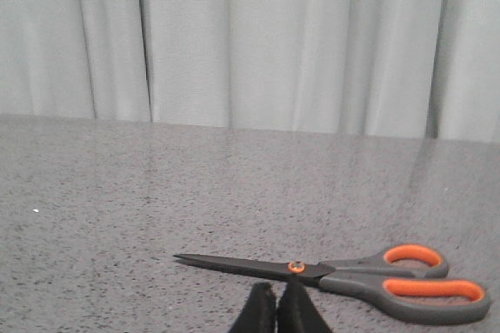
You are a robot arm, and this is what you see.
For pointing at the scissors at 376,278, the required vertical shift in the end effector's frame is down.
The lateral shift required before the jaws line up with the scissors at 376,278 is 6 centimeters to the right.
